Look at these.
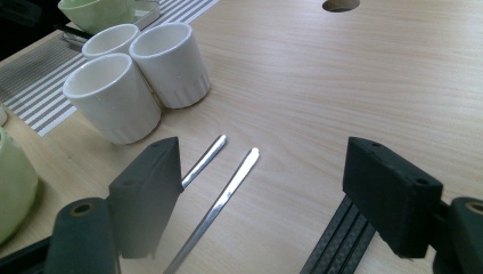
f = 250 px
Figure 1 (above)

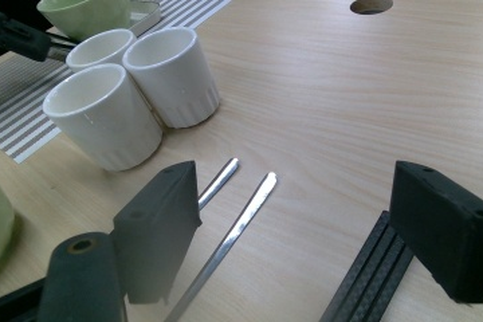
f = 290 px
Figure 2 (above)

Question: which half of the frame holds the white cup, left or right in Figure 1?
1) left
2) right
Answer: 1)

